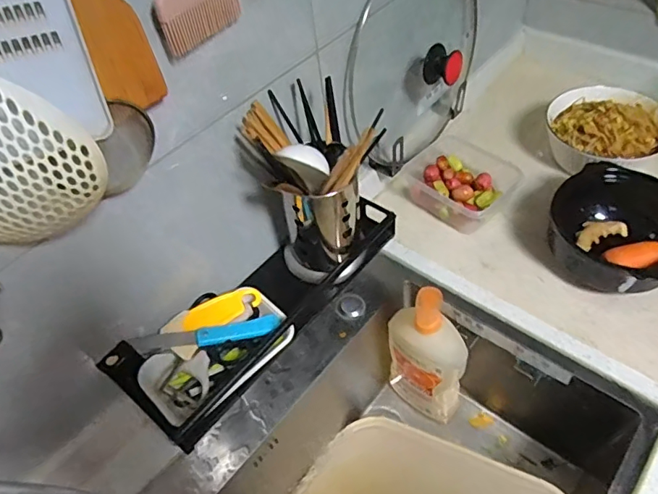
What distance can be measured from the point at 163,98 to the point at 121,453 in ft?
1.360

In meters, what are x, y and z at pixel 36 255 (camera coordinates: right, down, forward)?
(-0.259, 0.007, 0.459)

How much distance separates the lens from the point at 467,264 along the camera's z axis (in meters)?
0.767

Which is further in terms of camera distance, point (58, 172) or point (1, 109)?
point (58, 172)

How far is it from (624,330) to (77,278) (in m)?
0.661

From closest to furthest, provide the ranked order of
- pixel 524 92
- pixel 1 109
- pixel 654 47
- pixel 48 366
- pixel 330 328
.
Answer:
pixel 1 109 < pixel 48 366 < pixel 330 328 < pixel 654 47 < pixel 524 92

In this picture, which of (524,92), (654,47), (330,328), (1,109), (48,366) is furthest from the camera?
(524,92)

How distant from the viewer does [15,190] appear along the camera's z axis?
1.193 ft

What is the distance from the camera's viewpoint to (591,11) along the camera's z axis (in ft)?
3.085

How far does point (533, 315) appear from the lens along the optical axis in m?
0.700

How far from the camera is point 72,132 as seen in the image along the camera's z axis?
14.87 inches

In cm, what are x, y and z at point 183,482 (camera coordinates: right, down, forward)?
(-16.8, 27.3, 59.5)

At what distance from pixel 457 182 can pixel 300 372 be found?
38.8 cm

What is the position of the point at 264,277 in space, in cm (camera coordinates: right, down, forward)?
(-8.9, 4.2, 70.8)

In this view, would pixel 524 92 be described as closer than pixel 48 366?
No

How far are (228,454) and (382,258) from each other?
1.145 feet

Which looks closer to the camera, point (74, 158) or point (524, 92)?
point (74, 158)

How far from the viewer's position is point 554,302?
701 mm

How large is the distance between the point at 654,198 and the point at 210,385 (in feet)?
2.082

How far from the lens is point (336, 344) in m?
0.710

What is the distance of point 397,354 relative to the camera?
0.747 meters

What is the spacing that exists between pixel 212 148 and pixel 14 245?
0.705ft

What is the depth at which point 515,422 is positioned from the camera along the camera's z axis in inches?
31.24
